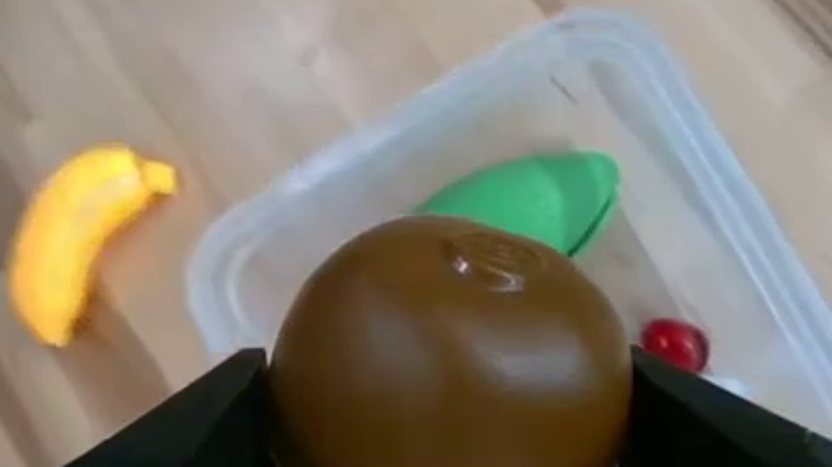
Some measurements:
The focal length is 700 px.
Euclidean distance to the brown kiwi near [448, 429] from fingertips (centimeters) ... 2.8
